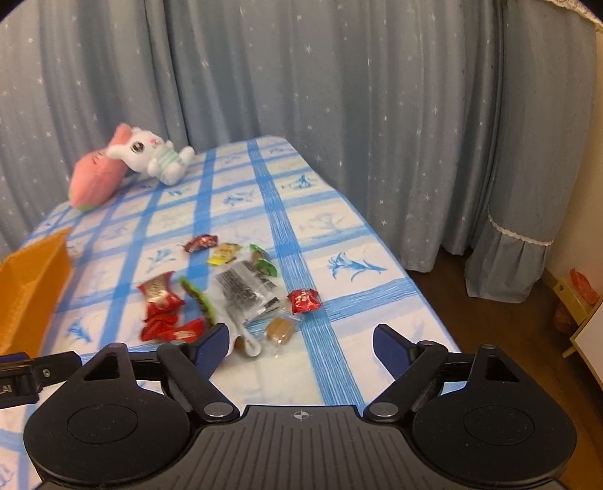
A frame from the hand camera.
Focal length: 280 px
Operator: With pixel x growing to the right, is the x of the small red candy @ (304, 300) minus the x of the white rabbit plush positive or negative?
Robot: Positive
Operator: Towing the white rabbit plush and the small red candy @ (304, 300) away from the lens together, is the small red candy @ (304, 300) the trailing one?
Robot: Yes
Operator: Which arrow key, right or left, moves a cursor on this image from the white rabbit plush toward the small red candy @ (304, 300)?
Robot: Right
